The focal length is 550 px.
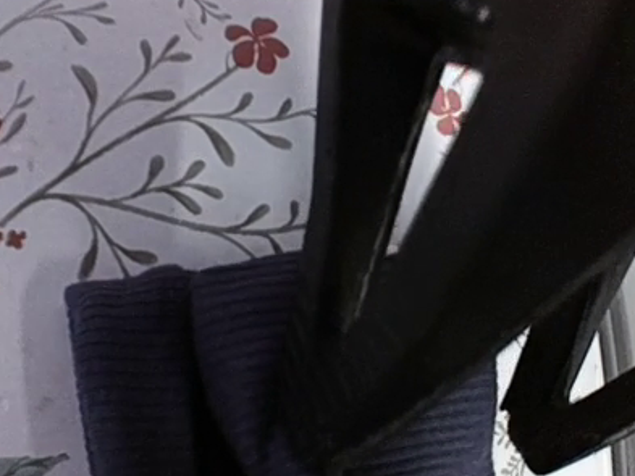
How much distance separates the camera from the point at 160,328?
90 millimetres

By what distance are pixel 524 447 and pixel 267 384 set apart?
0.056m

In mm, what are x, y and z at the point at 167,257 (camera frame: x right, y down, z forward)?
(-31, 4, 109)

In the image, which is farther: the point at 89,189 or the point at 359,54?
the point at 89,189

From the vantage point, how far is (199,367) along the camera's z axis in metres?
0.091

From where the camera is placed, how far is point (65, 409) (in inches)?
3.57

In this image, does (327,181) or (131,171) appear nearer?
(327,181)

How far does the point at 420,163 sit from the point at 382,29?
84 millimetres

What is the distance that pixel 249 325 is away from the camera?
0.090 meters

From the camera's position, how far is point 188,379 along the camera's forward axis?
0.293 ft

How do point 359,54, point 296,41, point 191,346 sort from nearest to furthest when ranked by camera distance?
point 359,54, point 191,346, point 296,41

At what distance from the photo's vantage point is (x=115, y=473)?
0.247 ft

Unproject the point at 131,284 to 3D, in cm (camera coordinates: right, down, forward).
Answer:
(-3.2, 0.8, 9.2)

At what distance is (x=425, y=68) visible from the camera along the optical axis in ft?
0.240

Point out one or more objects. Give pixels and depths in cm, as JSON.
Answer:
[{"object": "cloth", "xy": [178, 420], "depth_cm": 8.5}]

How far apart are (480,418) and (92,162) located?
0.089 m

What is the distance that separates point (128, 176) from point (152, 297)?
0.101ft

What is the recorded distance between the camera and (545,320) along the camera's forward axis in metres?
0.107
